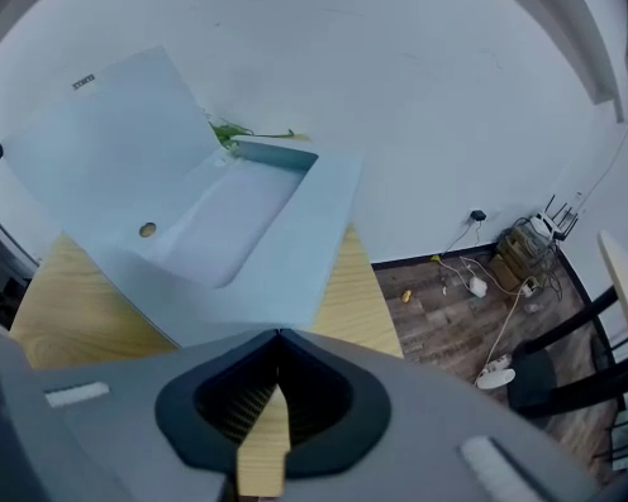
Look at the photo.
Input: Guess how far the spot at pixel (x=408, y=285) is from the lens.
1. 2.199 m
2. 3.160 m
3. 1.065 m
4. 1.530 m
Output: 3
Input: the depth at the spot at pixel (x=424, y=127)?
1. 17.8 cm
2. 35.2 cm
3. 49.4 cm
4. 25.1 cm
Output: 3
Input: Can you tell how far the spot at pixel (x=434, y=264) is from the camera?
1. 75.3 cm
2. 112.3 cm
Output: 2
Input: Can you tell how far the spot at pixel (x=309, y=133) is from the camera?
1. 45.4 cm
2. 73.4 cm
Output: 1
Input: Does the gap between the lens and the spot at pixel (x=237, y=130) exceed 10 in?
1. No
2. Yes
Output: 2
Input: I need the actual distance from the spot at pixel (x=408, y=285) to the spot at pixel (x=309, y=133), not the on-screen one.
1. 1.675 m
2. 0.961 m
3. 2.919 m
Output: 2
